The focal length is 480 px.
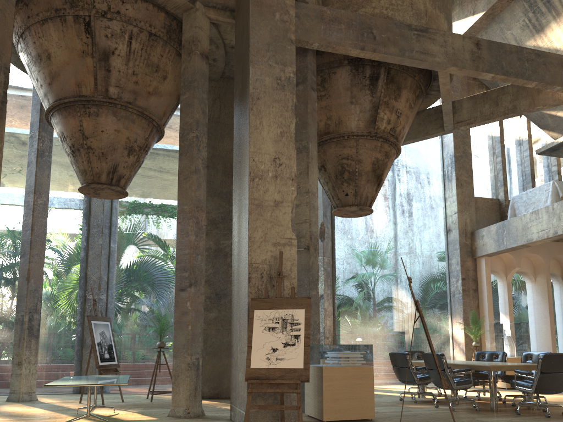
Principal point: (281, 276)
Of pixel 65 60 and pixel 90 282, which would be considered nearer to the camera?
pixel 65 60

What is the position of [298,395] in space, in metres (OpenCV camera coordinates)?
(0.18, 1.25, 5.03)

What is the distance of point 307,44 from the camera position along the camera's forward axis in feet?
25.0

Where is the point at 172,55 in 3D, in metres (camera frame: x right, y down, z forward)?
(-1.83, -3.72, 8.15)

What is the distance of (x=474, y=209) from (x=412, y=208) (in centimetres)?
4493

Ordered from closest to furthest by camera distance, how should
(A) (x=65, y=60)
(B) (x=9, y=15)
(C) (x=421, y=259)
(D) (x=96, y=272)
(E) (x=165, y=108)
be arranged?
(B) (x=9, y=15)
(A) (x=65, y=60)
(E) (x=165, y=108)
(D) (x=96, y=272)
(C) (x=421, y=259)

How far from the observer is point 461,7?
43.3 feet

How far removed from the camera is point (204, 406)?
8.09 m

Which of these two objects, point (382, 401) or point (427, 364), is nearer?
point (427, 364)

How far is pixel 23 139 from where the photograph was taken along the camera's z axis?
41196mm

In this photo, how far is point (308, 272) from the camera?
759 cm

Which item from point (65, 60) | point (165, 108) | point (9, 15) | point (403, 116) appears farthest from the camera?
point (403, 116)

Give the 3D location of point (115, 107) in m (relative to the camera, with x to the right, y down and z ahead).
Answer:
(-2.68, -2.73, 7.82)

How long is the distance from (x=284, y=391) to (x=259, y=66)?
412 cm

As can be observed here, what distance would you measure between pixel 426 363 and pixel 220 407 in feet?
11.3

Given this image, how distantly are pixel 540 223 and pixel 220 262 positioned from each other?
282 inches

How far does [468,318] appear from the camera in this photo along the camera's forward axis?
1265 centimetres

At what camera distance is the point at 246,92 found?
6340 millimetres

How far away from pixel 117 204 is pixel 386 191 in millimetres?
30914

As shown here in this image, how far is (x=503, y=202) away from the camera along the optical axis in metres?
13.4

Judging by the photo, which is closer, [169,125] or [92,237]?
[92,237]

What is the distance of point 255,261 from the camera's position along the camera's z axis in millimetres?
5876

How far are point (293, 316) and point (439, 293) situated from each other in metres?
51.6
